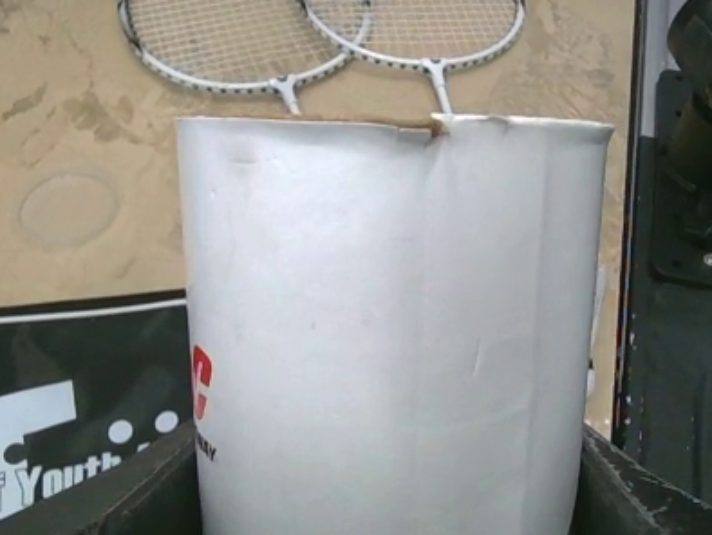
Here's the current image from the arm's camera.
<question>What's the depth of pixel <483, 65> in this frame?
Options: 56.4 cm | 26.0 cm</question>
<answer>56.4 cm</answer>
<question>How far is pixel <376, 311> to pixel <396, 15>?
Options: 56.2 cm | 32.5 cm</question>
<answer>56.2 cm</answer>
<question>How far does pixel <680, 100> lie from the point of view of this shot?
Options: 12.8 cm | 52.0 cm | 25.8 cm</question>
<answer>52.0 cm</answer>
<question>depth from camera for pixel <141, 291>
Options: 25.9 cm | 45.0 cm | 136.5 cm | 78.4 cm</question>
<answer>45.0 cm</answer>
